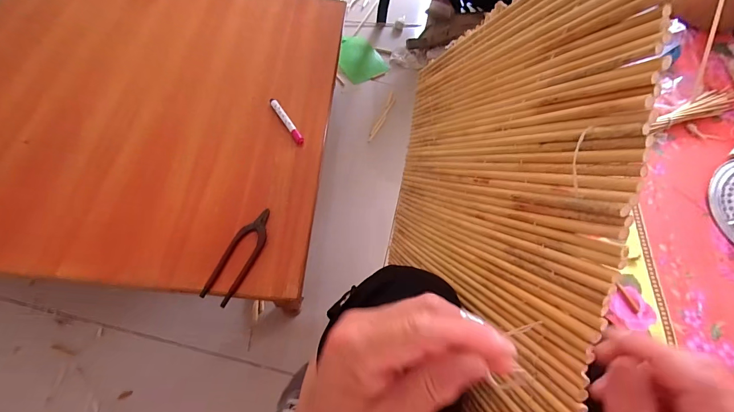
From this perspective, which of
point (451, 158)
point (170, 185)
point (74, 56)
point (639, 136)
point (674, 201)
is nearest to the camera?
point (639, 136)

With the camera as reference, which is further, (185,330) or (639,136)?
(185,330)

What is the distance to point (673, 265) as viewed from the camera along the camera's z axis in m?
0.85

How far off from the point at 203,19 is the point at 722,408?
0.93m

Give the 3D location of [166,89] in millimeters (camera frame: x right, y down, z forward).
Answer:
(-363, -212, 637)

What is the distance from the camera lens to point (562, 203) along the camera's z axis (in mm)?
267

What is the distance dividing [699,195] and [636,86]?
103.3cm

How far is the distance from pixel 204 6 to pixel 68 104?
353 mm

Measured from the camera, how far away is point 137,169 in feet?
1.90

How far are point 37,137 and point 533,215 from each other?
0.76 m

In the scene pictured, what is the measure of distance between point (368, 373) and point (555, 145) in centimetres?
23.1

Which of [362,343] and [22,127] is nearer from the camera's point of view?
[362,343]

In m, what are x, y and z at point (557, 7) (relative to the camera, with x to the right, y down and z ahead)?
(0.163, -0.170, 0.301)

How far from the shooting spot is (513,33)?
0.36 meters

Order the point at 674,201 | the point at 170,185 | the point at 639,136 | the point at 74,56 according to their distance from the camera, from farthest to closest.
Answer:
the point at 674,201, the point at 74,56, the point at 170,185, the point at 639,136

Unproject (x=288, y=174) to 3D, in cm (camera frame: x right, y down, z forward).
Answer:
(-13.3, -5.4, 59.8)

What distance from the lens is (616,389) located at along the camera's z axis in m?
0.18

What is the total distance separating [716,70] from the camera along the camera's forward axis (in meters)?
1.19

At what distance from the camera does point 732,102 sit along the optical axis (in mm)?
1119

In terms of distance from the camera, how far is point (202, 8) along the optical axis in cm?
77.2

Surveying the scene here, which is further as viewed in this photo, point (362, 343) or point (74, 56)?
point (74, 56)

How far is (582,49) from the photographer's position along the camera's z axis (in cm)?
27.0

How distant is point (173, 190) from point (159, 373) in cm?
36.5
